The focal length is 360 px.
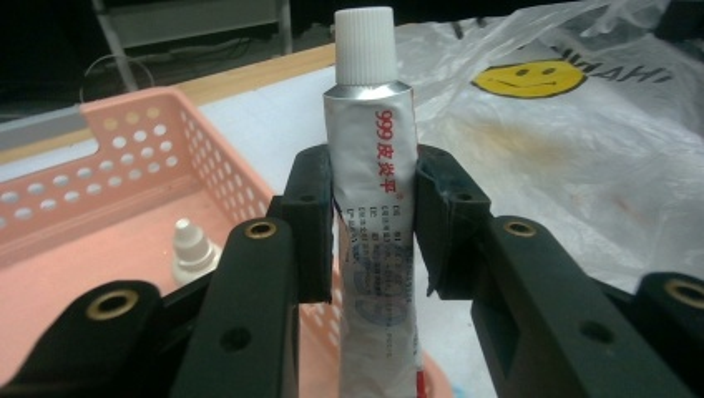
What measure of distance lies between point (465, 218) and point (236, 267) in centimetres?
4.5

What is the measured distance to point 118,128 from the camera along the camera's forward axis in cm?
26.6

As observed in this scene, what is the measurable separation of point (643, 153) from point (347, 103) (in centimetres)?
44.2

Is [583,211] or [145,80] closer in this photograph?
[583,211]

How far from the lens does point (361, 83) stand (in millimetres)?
78

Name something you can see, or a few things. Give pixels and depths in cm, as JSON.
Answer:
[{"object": "silver ointment tube", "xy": [371, 166], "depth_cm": 8.3}, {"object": "crumpled bag", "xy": [581, 166], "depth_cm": 37.4}, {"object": "small white bottle", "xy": [193, 249], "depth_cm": 18.9}, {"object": "pink perforated basket", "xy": [125, 141], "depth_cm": 27.7}]

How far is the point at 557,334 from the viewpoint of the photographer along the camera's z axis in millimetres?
48

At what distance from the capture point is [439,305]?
0.839 ft

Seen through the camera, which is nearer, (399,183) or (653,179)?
(399,183)

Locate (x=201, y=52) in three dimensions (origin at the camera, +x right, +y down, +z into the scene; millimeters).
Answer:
(-708, -694, 1685)

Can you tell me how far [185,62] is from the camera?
165.9 cm

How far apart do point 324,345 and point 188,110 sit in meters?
0.191

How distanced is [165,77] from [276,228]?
73.63 inches

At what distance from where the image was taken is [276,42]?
6.237 feet

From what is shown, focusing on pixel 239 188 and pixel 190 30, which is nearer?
pixel 239 188

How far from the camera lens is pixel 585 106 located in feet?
1.484

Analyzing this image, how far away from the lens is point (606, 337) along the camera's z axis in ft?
0.162

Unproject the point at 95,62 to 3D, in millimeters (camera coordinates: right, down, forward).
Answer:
(-1052, -563, 1463)
